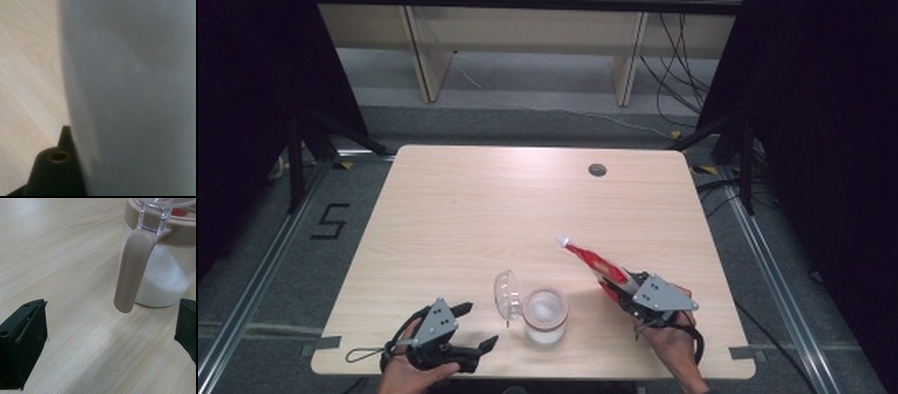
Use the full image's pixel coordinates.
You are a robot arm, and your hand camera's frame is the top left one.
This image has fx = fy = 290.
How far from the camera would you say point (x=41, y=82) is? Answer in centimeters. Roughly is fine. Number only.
26
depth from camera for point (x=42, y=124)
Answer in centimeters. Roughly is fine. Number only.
22
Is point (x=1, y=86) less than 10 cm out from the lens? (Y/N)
N
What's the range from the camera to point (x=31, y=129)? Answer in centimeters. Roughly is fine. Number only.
21
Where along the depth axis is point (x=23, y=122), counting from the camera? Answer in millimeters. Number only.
213
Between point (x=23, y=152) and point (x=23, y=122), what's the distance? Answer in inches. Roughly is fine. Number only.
1
